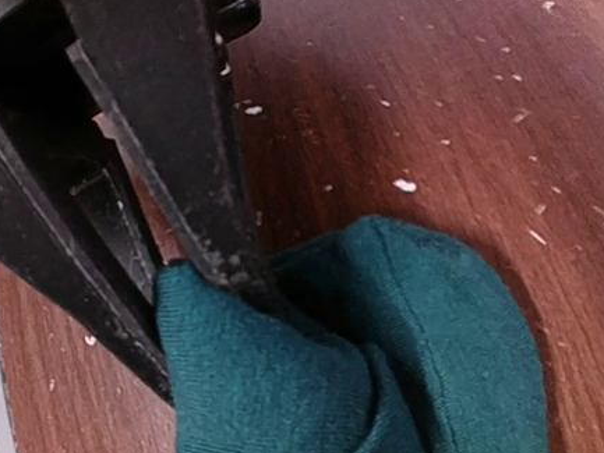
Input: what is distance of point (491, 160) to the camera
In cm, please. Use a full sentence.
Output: Looking through the camera, point (491, 160) is about 10.8cm away.
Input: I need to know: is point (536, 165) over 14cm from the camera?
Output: No.
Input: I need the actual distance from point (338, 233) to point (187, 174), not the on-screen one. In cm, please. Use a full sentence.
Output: A string stretched from point (338, 233) to point (187, 174) would measure 4.5cm.
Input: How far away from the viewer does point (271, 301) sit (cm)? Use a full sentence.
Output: The range from the camera to point (271, 301) is 7.9cm.
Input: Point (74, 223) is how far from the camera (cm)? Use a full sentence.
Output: From where the picture was taken, point (74, 223) is about 6.9cm away.
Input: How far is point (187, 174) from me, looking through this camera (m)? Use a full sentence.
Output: In this image, the depth of point (187, 174) is roughly 0.070m.
